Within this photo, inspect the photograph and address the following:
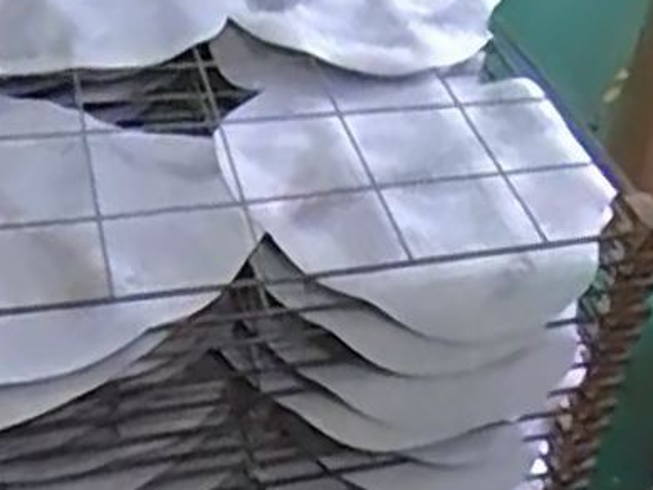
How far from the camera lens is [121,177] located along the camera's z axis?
2.715ft

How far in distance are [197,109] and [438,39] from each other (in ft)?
0.805

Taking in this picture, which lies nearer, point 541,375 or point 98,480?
point 98,480

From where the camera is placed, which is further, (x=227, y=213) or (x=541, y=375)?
(x=541, y=375)

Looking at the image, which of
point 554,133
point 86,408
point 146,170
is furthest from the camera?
point 554,133

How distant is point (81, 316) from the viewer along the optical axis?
71.7cm

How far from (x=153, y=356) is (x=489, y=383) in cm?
27.9

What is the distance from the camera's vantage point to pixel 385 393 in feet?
2.580

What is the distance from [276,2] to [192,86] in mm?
136

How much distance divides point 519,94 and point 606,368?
10.19 inches

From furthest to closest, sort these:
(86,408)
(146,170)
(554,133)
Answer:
(554,133), (146,170), (86,408)

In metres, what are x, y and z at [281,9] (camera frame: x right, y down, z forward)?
(-0.042, -0.220, 1.043)

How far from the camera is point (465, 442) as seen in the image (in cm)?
87.1

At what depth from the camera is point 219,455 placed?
2.749 feet

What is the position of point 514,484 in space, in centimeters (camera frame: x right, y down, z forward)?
(16.0, 20.4, 93.3)

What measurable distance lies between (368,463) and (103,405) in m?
0.224

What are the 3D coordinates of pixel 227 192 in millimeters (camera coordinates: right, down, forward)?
(-75, -40, 849)

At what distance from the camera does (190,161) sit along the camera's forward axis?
34.70 inches

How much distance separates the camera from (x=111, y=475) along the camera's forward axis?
80.9cm

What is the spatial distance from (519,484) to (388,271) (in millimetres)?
275

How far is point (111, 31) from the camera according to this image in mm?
992

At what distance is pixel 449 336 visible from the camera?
2.513 ft

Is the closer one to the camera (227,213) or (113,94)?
(227,213)
